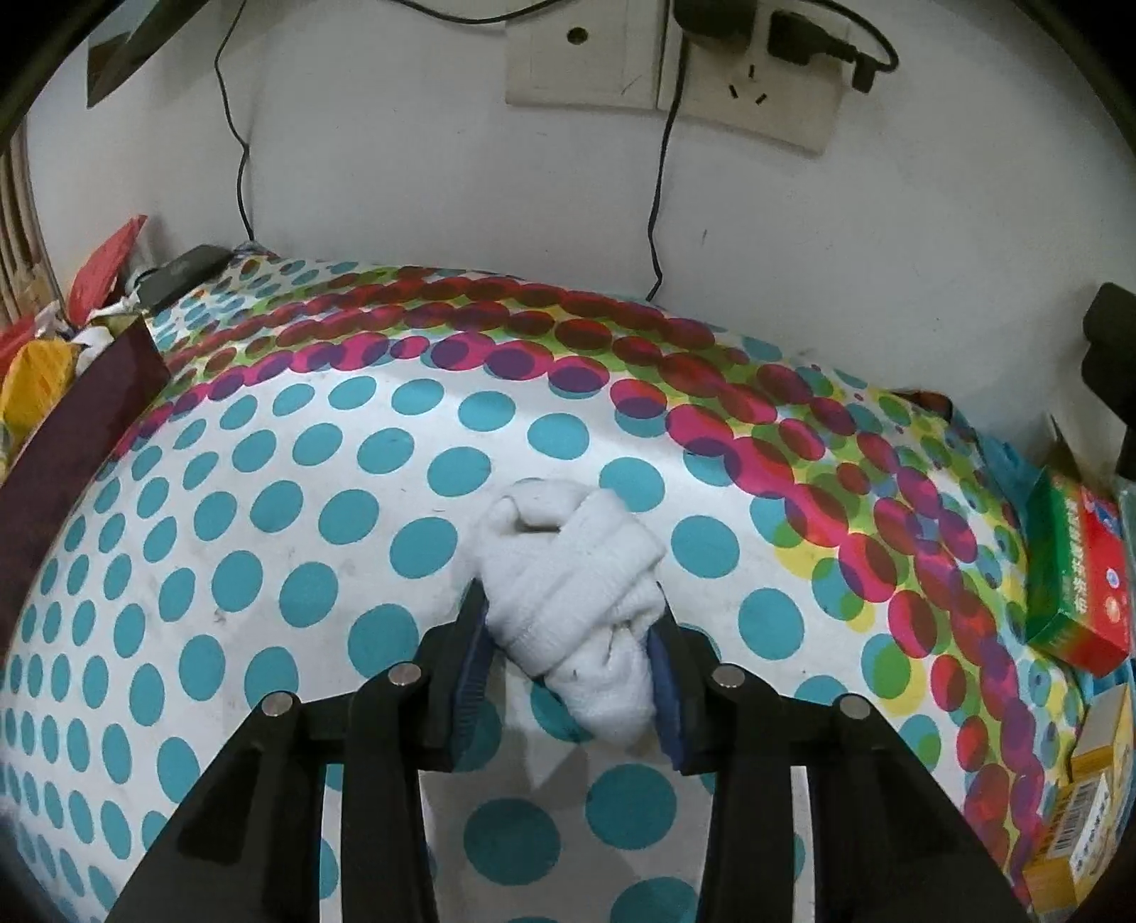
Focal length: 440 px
### Ignore everything else; how wide is the rolled white sock, in cm?
4.1 centimetres

### I need to know which of the rolled white sock and the polka-dot tablecloth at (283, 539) is farther from the camera.
the polka-dot tablecloth

